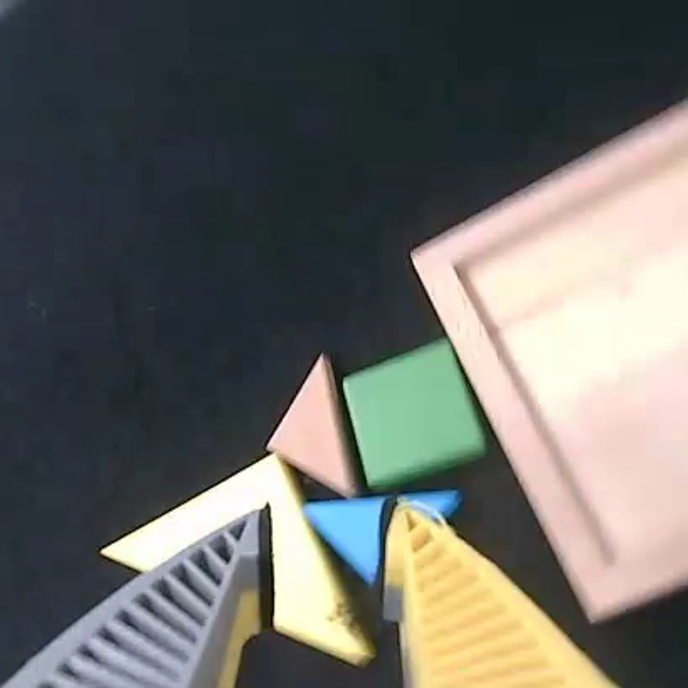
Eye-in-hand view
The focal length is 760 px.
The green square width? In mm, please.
37
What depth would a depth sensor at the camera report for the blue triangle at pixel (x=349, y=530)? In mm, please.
228
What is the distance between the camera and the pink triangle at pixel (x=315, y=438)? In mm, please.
243
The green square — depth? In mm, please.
230
